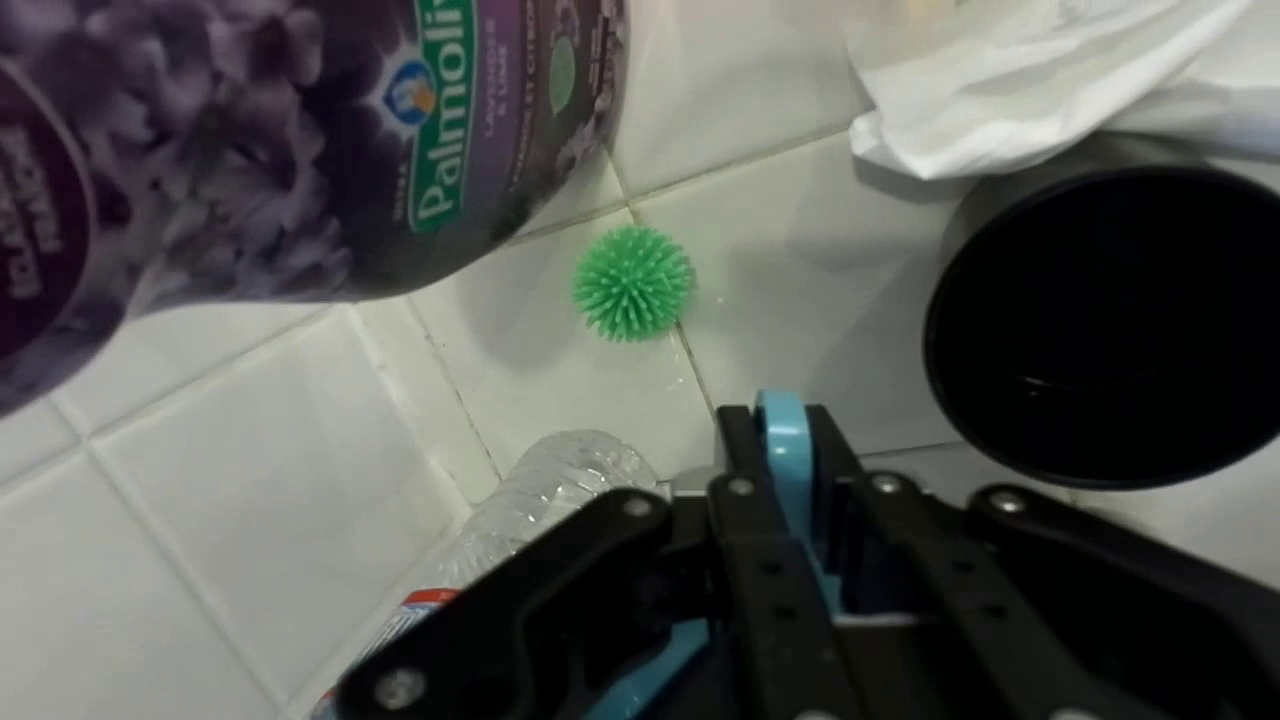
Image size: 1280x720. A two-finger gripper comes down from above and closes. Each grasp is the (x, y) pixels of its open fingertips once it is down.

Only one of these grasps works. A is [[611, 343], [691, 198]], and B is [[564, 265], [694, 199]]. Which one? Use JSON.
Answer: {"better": "A", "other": "blocked"}

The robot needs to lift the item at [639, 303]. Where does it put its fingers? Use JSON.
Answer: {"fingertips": [[587, 339], [755, 264]]}

